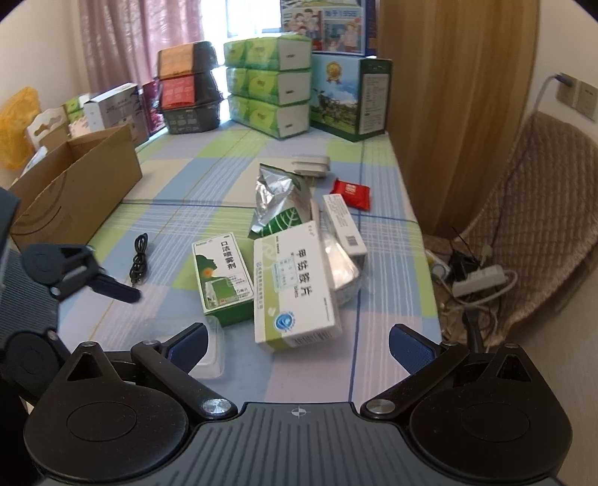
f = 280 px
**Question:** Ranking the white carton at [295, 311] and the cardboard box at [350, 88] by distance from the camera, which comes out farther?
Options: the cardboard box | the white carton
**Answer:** the cardboard box

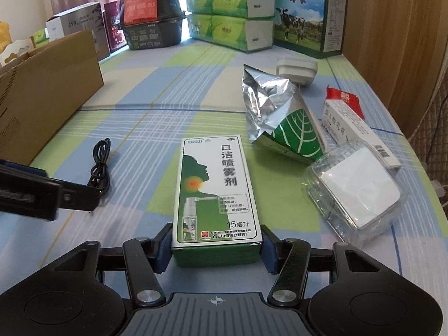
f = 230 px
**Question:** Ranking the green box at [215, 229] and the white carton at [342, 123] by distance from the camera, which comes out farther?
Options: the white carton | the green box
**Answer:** the white carton

